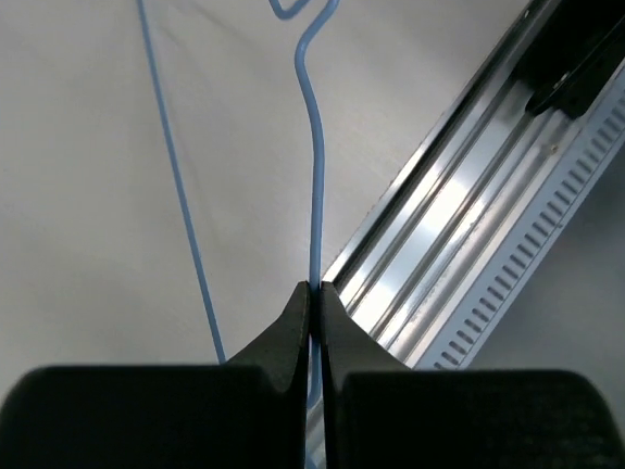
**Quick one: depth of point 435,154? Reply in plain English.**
From the viewpoint of this photo, point 435,154 is 34.8cm away.

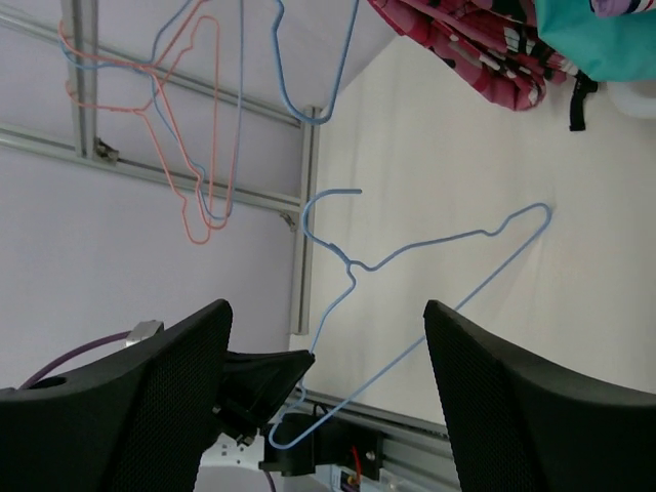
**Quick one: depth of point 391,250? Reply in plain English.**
From the viewpoint of this photo, point 391,250 is 68.6cm away.

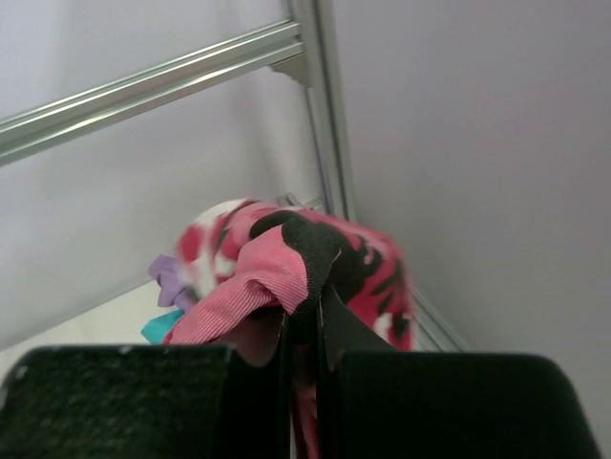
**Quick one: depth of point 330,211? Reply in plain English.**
From the viewpoint of this photo, point 330,211 is 57.8cm away.

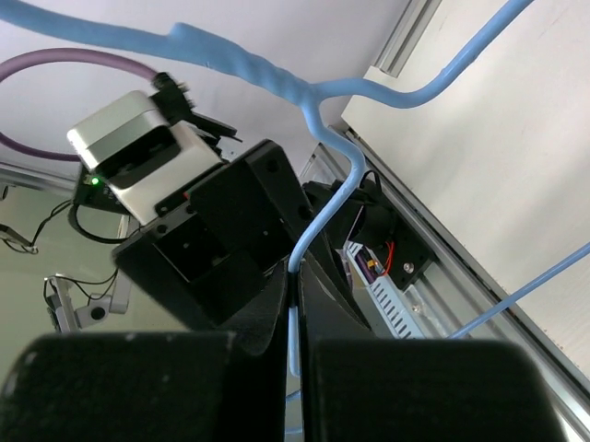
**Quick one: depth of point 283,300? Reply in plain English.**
From the viewpoint of this photo, point 283,300 is 10.3cm away.

